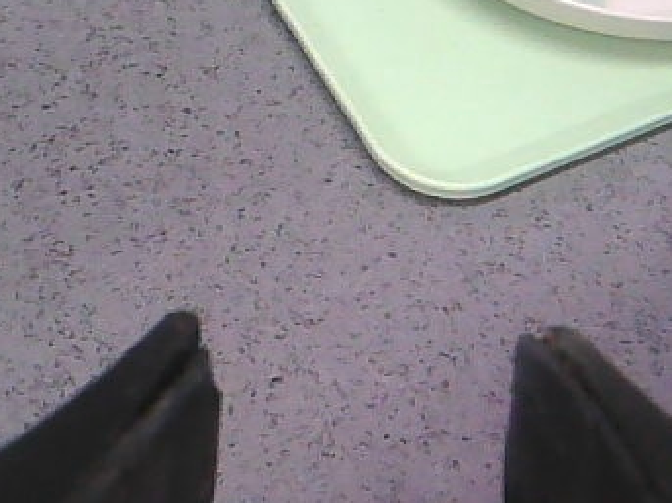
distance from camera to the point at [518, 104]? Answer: around 37.5 cm
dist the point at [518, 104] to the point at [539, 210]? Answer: around 5.0 cm
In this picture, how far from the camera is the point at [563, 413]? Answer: around 10.3 cm
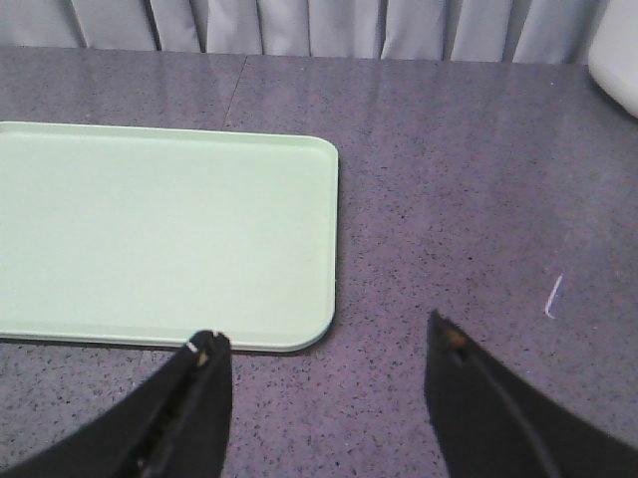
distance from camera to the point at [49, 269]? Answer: around 36.9 cm
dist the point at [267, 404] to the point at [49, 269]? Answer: around 20.0 cm
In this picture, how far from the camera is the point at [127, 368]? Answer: around 31.1 cm
